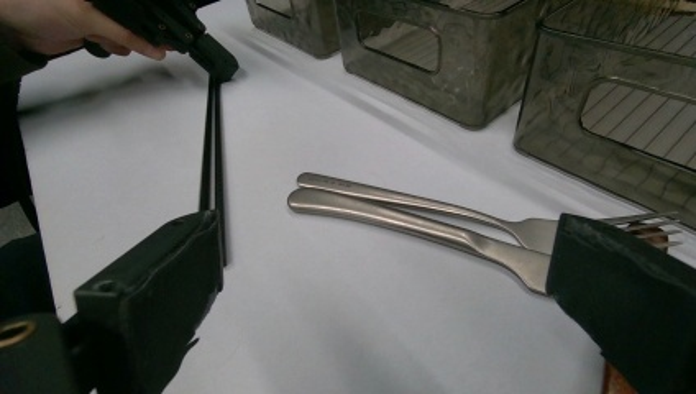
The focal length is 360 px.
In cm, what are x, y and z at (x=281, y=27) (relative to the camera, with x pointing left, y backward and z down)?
(6.8, -37.2, -18.0)

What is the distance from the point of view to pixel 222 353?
0.16 m

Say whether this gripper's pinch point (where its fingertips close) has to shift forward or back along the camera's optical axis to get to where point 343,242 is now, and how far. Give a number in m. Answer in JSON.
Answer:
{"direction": "forward", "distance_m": 0.082}

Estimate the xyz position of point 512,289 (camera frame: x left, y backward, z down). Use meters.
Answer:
(-0.076, -0.161, 0.042)

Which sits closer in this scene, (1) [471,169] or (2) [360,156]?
(1) [471,169]

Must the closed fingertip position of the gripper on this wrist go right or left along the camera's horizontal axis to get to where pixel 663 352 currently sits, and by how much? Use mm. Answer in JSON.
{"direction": "right", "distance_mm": 47}

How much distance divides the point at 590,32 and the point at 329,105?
180 millimetres

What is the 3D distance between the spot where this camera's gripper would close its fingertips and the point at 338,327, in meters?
0.07

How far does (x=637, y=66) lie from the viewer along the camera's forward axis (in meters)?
0.15

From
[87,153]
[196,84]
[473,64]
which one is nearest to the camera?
[473,64]

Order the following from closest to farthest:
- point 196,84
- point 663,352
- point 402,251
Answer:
point 663,352 < point 402,251 < point 196,84

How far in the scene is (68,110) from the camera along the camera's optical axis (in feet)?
1.14

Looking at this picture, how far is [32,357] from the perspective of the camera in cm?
5.0

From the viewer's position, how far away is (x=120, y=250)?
213mm

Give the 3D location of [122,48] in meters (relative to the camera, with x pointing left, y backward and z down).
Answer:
(0.209, -0.330, -0.140)

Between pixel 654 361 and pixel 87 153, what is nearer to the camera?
pixel 654 361

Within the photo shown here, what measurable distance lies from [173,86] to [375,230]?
0.910 feet

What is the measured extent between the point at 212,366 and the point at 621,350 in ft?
0.49

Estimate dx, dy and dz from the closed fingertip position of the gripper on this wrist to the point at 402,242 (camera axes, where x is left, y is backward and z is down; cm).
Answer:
(-2.1, -7.6, 1.5)

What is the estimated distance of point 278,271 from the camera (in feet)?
0.61

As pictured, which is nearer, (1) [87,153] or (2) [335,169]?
(2) [335,169]

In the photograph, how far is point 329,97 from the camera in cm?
29.6

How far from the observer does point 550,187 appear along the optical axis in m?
0.20

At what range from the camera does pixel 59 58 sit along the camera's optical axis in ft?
1.48

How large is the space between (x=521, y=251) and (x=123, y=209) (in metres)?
0.24

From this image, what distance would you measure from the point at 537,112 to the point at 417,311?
128mm

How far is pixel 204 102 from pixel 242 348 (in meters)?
0.24
